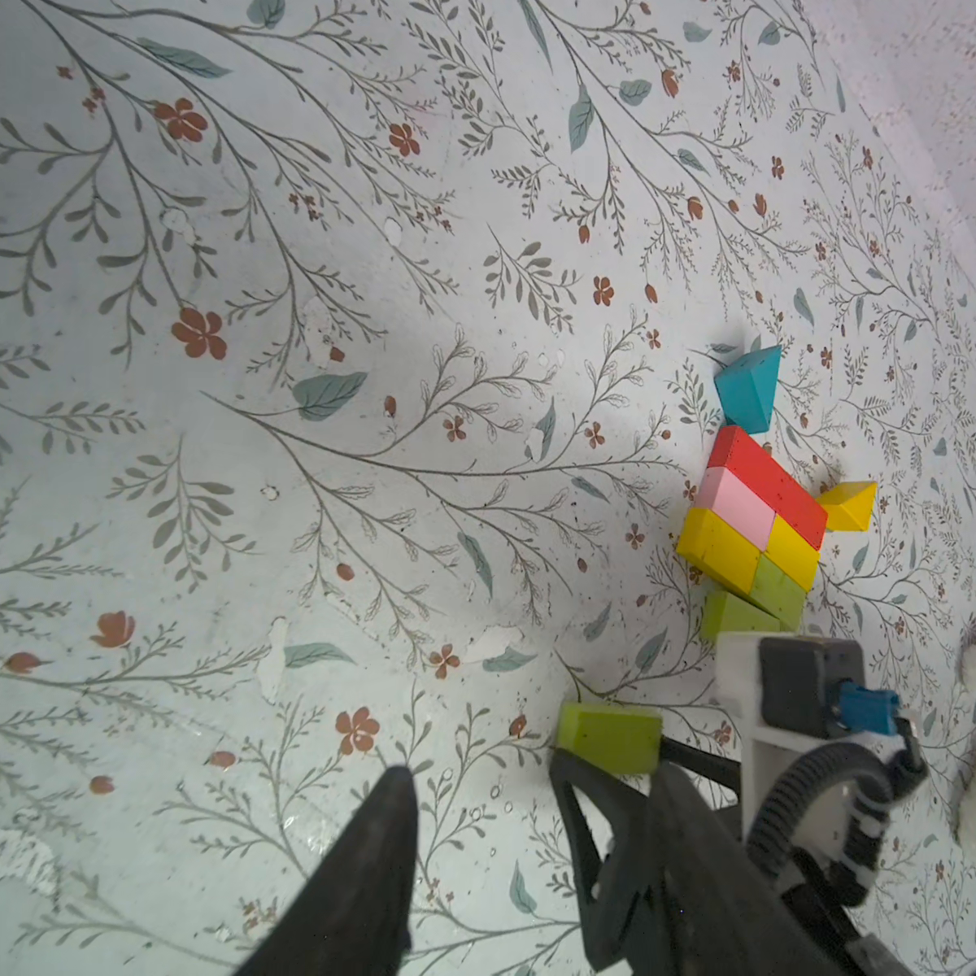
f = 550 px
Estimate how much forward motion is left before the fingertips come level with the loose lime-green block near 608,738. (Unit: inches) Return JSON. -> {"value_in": 5.4}
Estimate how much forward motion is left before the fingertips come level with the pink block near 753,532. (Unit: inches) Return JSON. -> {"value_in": 9.8}
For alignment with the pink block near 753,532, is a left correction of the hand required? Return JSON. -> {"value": false}
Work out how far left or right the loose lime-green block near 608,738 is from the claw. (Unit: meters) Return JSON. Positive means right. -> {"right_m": 0.035}
